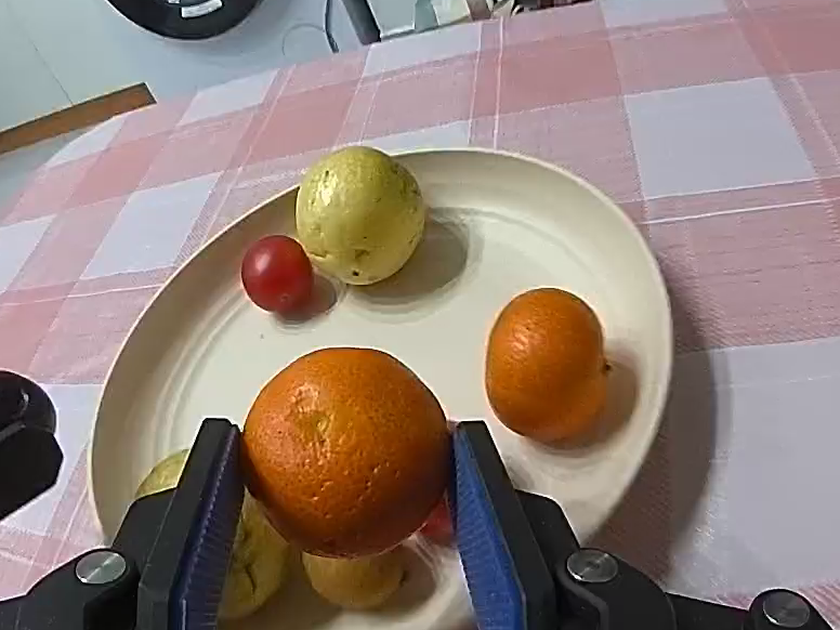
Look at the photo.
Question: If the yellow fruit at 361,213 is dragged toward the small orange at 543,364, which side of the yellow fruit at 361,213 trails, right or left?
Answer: Left

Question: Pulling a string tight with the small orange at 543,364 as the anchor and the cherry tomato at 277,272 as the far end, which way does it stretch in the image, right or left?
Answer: Left

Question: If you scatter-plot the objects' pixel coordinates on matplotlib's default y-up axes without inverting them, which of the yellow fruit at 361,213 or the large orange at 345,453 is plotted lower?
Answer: The yellow fruit

